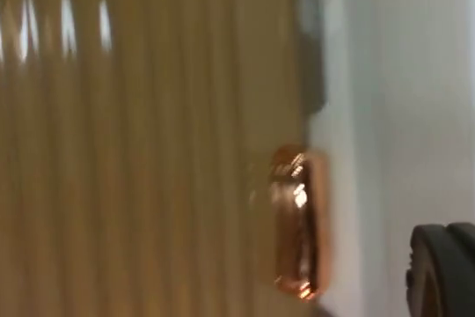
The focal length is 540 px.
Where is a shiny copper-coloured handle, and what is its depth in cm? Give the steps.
Position in the image: (297, 178)
Edge pixels: (275, 223), (325, 221)
Size in the image = √((325 - 275)² + (223 - 221)²) = 50 px
True size ≈ 1.5 cm
Distance = focal length · true size / size in the image = 540 · 1.5 / 50 = 16.2 cm
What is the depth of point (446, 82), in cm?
24.1
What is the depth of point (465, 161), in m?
0.257
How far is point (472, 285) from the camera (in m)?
0.090
